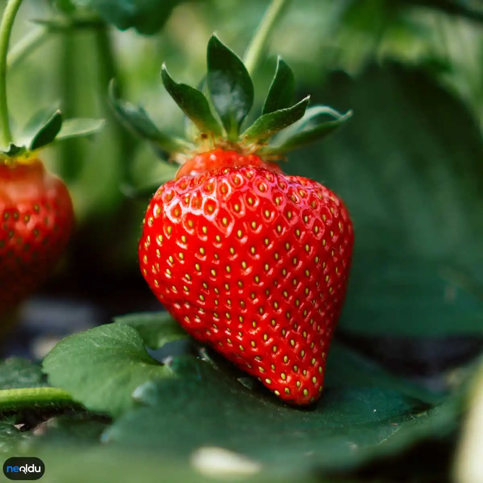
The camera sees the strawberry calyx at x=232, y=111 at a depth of 13.8cm.
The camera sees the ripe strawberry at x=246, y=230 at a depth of 12.8cm.
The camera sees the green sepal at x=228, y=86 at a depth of 13.8cm.
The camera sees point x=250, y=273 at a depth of 12.8cm.
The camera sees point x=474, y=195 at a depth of 20.1cm.
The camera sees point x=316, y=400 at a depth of 12.9cm.
